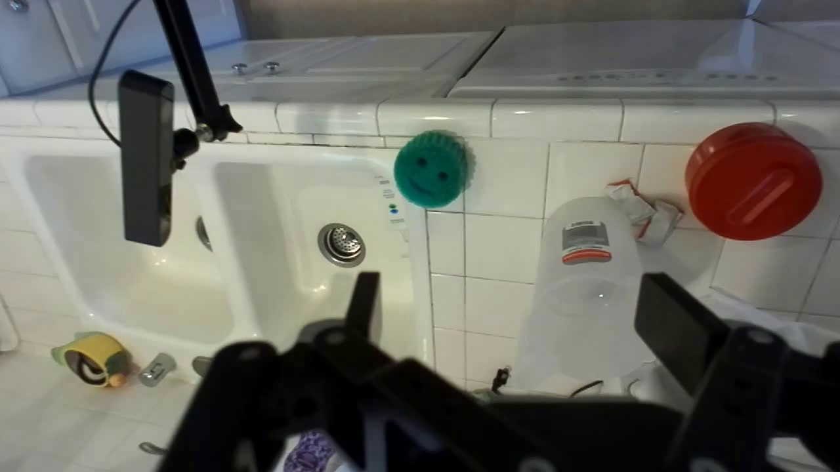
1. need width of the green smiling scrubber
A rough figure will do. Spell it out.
ninety-six millimetres
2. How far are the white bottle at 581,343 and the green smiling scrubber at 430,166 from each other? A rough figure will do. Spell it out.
two hundred eighty-eight millimetres
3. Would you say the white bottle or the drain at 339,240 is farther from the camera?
the drain
